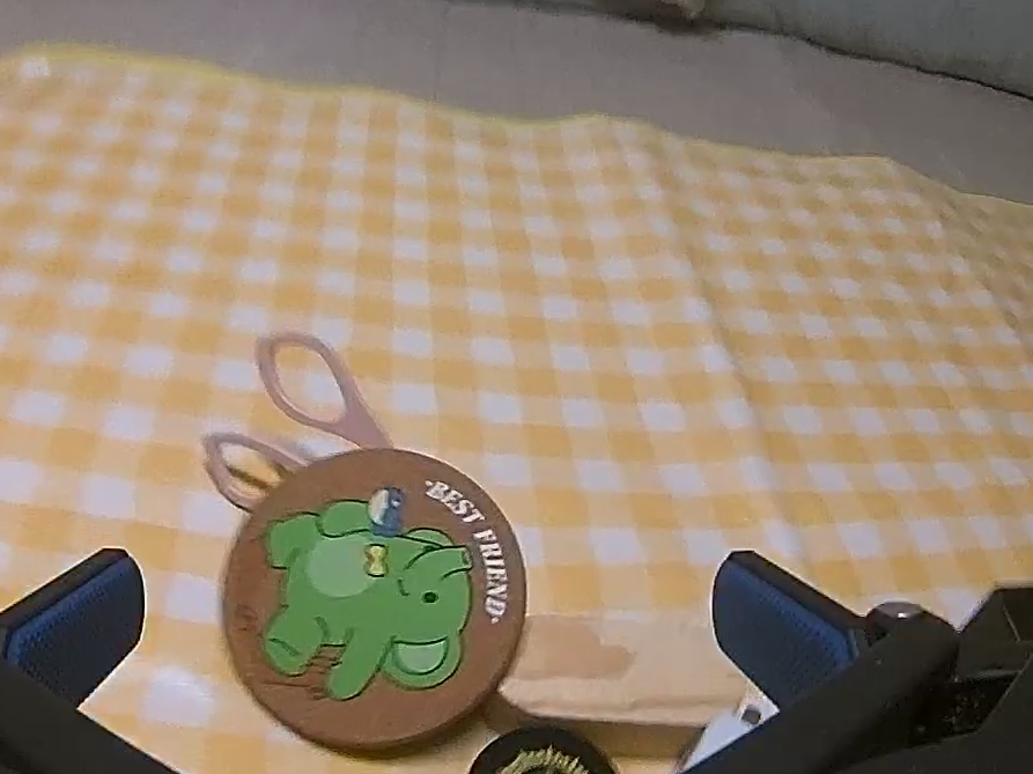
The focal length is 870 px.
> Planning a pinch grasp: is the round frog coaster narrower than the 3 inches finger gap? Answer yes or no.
No.
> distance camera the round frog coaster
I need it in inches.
Approximately 10.1 inches.
